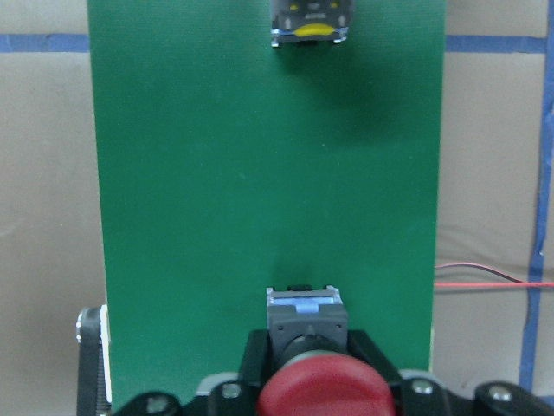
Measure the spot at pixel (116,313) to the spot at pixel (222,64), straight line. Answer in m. 0.118 m
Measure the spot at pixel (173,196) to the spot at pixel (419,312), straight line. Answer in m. 0.122 m
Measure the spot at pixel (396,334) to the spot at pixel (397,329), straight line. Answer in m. 0.002 m
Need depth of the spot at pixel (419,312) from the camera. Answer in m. 0.184 m
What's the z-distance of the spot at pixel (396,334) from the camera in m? 0.185 m
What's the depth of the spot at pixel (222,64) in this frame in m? 0.168 m
